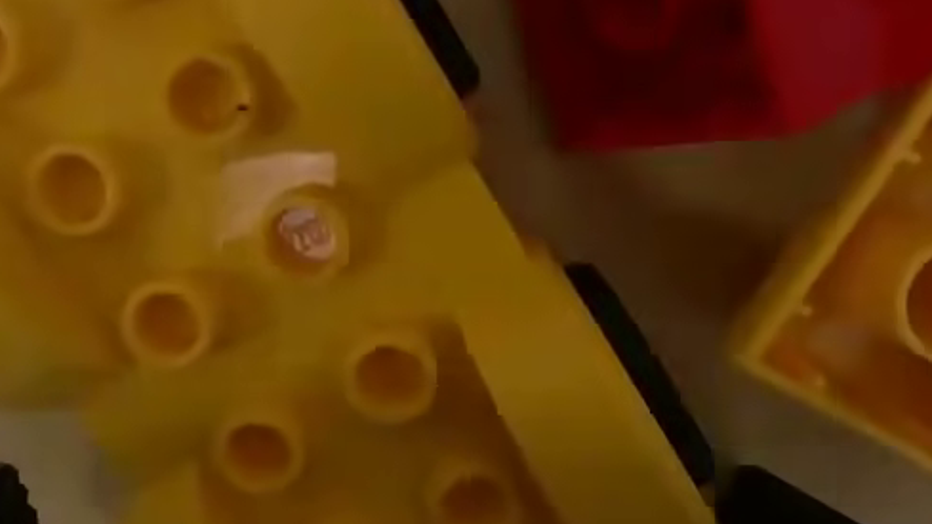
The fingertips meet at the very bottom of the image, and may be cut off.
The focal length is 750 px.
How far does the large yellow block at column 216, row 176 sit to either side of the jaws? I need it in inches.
0.6 left
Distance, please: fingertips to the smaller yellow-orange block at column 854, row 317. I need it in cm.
6.0
